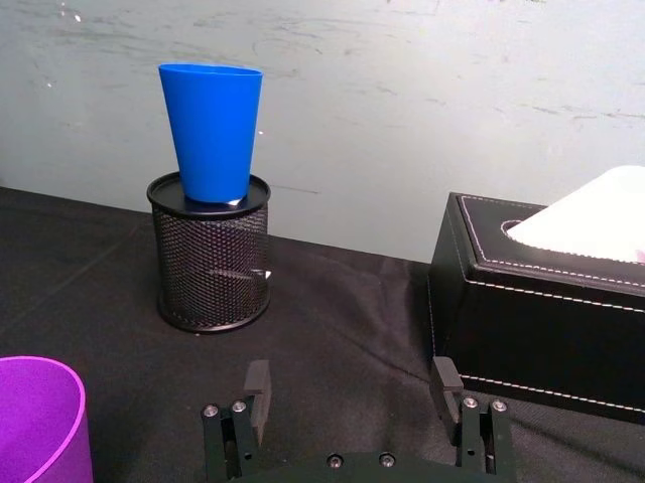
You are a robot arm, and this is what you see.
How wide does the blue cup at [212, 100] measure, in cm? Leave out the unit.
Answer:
5.0
